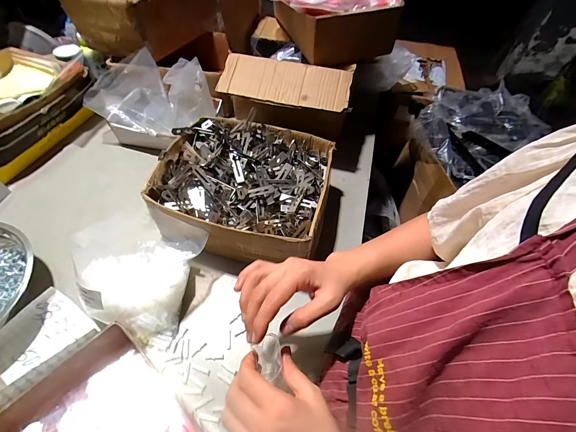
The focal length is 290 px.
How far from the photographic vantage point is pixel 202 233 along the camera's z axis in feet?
1.611

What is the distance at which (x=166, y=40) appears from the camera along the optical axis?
2.491ft

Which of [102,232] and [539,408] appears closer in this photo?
[539,408]

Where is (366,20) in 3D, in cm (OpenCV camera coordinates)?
(18.4, -45.8, 66.8)

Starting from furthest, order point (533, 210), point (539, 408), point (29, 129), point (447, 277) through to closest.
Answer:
point (29, 129), point (447, 277), point (533, 210), point (539, 408)

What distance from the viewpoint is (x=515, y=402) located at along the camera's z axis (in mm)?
172

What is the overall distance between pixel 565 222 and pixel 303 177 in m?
0.425

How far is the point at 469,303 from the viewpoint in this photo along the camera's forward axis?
21.5cm

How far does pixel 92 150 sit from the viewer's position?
716 mm

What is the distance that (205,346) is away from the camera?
0.460 meters

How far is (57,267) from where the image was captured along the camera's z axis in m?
0.529

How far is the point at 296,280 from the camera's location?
31.7cm

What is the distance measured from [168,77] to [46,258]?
1.526 feet

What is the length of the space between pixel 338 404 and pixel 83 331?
41.5 centimetres

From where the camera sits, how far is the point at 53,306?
0.484 meters

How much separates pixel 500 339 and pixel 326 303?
163mm

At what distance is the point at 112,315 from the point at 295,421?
329 mm

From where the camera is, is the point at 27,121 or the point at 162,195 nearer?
the point at 162,195

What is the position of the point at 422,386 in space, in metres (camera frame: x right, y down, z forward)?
(0.104, 0.132, 0.222)

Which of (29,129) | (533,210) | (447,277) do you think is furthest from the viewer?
(29,129)

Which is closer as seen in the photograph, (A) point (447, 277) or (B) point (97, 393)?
(A) point (447, 277)

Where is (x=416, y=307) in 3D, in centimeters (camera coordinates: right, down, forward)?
(11.0, 7.9, 24.6)

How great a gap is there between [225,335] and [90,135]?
25.26 inches
